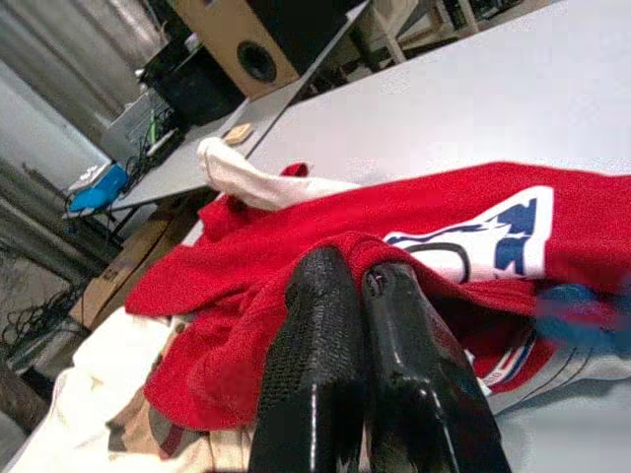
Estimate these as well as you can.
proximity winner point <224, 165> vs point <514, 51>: point <224, 165>
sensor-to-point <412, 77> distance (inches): 21.8
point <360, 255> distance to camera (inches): 3.4
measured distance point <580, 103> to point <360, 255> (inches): 13.8
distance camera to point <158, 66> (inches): 43.2
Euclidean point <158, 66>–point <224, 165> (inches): 36.2
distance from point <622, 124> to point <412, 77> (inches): 12.2
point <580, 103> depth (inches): 13.2
